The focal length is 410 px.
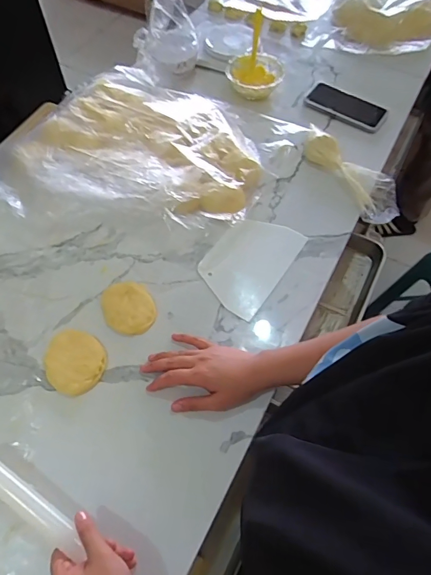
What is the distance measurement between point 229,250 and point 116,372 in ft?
0.842

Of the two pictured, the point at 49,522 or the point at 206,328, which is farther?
the point at 206,328

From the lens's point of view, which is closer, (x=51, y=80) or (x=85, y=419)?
(x=85, y=419)

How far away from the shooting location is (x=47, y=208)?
0.628 metres

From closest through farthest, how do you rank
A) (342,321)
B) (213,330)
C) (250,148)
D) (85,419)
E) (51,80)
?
(85,419), (213,330), (250,148), (342,321), (51,80)

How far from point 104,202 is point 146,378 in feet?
0.909

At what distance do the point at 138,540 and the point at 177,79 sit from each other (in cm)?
83.5

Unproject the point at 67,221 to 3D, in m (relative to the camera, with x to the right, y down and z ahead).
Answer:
(-0.231, -0.103, 0.635)

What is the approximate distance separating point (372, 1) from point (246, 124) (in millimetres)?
447

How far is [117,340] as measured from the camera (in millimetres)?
579

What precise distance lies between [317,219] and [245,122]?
0.840 ft

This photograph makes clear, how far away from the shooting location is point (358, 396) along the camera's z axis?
0.259 metres

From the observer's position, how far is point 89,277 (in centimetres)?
63.0

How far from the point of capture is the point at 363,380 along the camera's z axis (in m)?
0.264

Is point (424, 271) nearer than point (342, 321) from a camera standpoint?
No

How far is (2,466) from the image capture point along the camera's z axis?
18.55 inches

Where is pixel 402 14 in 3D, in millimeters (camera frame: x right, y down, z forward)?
(407, -594, 887)

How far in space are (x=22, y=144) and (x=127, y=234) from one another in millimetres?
277

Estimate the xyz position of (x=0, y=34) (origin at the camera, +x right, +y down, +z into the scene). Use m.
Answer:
(-0.695, -0.820, 1.318)

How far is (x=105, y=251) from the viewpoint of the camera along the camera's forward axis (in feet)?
2.148

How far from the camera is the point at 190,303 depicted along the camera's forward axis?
2.017 ft

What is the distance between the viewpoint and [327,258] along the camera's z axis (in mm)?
656

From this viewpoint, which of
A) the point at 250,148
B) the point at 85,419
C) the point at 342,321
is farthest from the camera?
the point at 342,321
